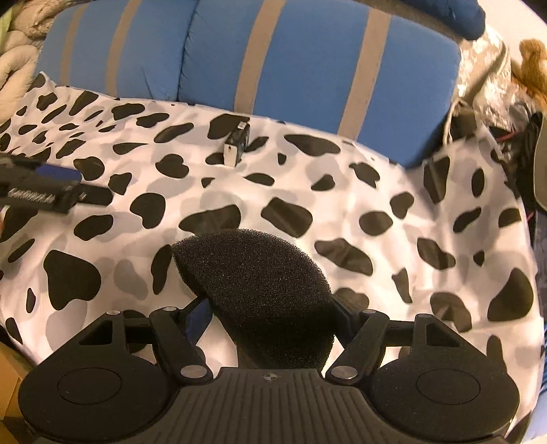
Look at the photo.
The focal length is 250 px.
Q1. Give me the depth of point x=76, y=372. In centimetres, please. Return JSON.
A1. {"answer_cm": 4.5}

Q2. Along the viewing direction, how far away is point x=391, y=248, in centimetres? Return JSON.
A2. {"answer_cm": 34.2}

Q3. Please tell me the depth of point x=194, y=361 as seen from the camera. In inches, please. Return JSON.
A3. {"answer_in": 2.4}

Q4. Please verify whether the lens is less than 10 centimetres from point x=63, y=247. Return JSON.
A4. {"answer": false}

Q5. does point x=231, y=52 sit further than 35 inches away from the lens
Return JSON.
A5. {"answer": false}

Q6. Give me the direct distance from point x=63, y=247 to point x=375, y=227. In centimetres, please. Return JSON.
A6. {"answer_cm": 45.0}

